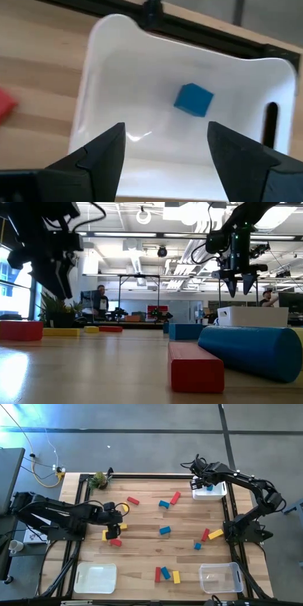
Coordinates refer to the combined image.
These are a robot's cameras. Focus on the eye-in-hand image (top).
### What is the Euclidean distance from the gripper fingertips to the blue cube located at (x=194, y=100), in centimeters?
Approximately 11.4 centimeters.

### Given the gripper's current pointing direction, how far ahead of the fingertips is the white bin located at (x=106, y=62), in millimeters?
About 127 millimeters.

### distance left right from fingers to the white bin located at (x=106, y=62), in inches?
Looks like 2.5 inches left.

